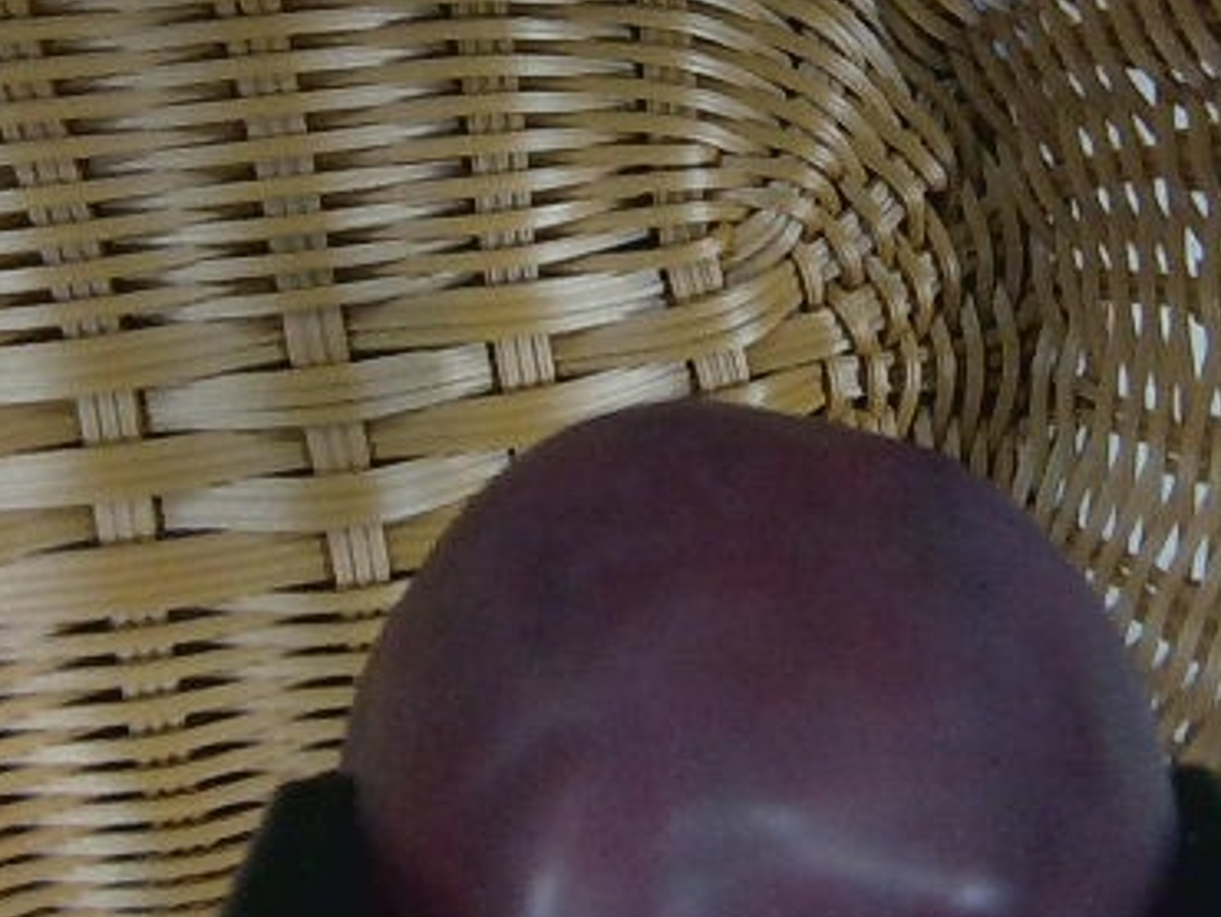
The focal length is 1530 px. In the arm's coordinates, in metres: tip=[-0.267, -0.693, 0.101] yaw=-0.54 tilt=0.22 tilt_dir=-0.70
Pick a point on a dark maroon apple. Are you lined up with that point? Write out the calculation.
Dark maroon apple: at (754, 753)
Spot straight below the gripper: (736, 829)
Error right in the picture ≈ -0.008 m
Error up in the picture ≈ 0.022 m
Picture right, in the arm's axes = (cos(yaw), sin(yaw)) = (cos(-0.54), sin(-0.54)) = (0.858, -0.514)
Picture up, in the arm's axes = (-sin(yaw), cos(yaw)) = (0.514, 0.858)
Move = error right × picture right + error up × picture up = -0.008 × (0.858, -0.514) + 0.022 × (0.514, 0.858) = (0.004, 0.023) m
Goal = tip + move = (-0.267, -0.693) + (0.004, 0.023) = (-0.263, -0.670) m
Length of the move = √(0.004² + 0.023²) = 0.023 m
Lined up (within 0.02 m)? 0.023 ≥ 0.02, so no
